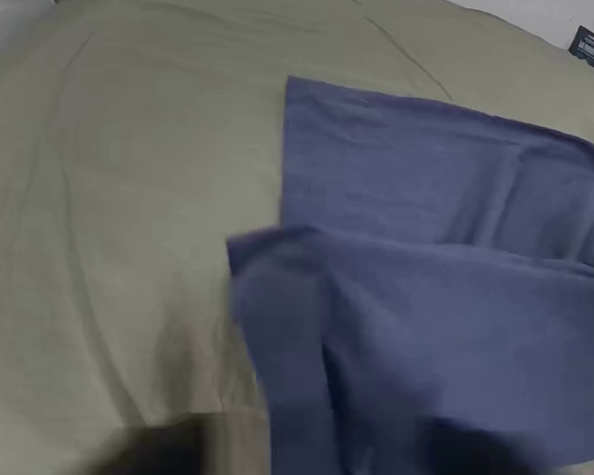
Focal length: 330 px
* **less depth (the surface at (259, 122) vs the surface at (252, 233)):** the surface at (252, 233)
* **the surface at (177, 408) depth (from camera):** 5 in
* **3D distance between the surface at (177, 408) and the surface at (193, 282):** 3 in
* **viewer distance to the surface at (121, 370):** 6 in
* **the surface at (211, 411) depth from viewpoint:** 5 in
* **nearest pick (the surface at (319, 157), the surface at (193, 282)):** the surface at (193, 282)
* **Euclidean the surface at (252, 233)–the surface at (259, 122):** 4 in
